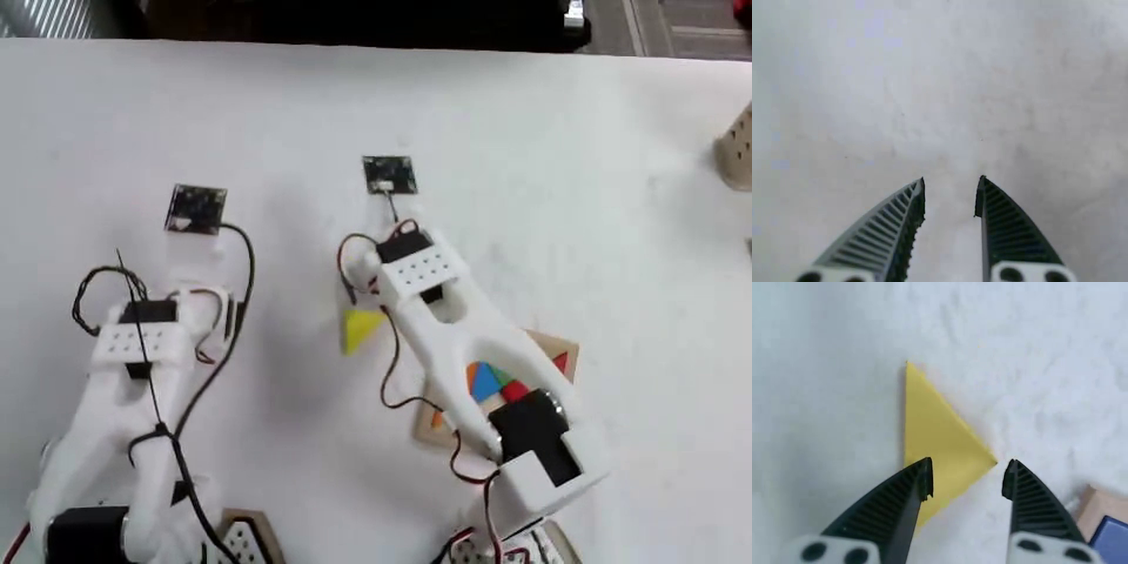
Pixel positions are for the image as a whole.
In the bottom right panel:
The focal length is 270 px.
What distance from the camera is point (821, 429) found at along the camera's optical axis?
0.576 feet

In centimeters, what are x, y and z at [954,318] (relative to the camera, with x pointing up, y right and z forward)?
(5.3, 1.0, 14.2)

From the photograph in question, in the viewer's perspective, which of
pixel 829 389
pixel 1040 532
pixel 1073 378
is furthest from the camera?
pixel 829 389

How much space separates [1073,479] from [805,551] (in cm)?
13.2

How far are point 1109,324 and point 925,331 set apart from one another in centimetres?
9.1

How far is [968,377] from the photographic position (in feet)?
0.474

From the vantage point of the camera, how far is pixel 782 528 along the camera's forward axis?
194 millimetres

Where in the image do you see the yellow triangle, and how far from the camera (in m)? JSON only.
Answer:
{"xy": [941, 441], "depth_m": 0.147}

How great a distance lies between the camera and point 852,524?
0.270ft

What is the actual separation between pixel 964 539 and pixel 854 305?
155 millimetres

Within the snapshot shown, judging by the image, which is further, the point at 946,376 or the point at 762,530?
the point at 762,530

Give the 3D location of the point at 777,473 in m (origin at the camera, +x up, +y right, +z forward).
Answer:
(-0.038, -0.110, 0.186)

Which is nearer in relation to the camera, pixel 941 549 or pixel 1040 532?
pixel 1040 532

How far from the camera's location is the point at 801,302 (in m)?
0.159

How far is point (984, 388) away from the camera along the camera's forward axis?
5.63 inches

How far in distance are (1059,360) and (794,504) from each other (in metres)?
0.193

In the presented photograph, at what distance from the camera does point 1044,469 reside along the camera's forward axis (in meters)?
0.147

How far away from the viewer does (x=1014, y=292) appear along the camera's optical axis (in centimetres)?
13.2
